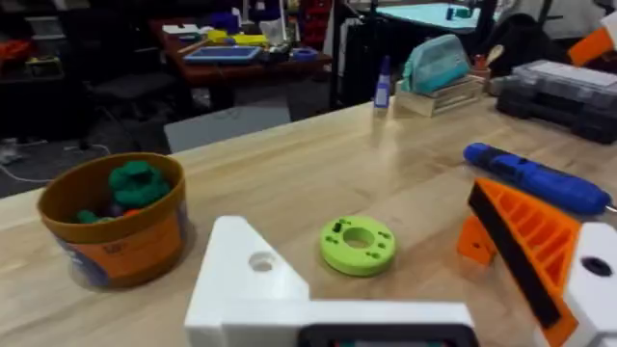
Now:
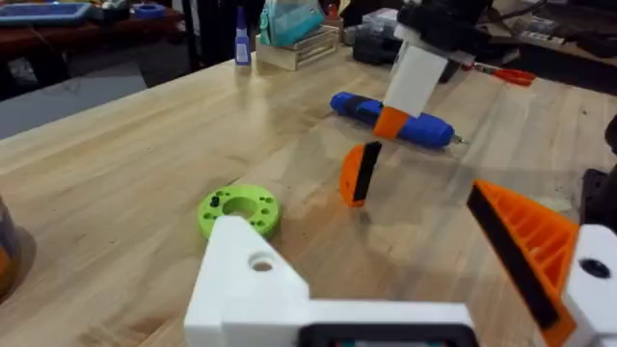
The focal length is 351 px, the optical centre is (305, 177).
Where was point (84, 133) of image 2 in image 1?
[242, 152]
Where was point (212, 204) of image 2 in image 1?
[334, 230]
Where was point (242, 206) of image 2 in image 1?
[360, 236]
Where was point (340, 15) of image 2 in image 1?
[488, 66]
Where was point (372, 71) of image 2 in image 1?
[517, 124]
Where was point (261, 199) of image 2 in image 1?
[379, 233]
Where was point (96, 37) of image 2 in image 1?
[260, 74]
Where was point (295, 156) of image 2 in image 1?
[418, 199]
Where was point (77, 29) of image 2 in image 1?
[247, 67]
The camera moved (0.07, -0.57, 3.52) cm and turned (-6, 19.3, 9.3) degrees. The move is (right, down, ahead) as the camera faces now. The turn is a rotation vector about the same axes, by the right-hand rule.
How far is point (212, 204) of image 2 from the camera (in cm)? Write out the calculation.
Match in image 1: (334, 230)
Lens distortion: small
Without the rotation = (334, 230) rotated by (6, -19.3, -9.3) degrees = (220, 198)
Parallax in x = 220 - 212 = 8 px, too small to triangulate
Depth ≈ 38.8 cm
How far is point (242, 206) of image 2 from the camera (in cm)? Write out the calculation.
Match in image 1: (360, 236)
Lens distortion: small
Without the rotation = (360, 236) rotated by (6, -19.3, -9.3) degrees = (247, 199)
Parallax in y = 199 - 206 = -7 px, too small to triangulate
Depth ≈ 40.8 cm
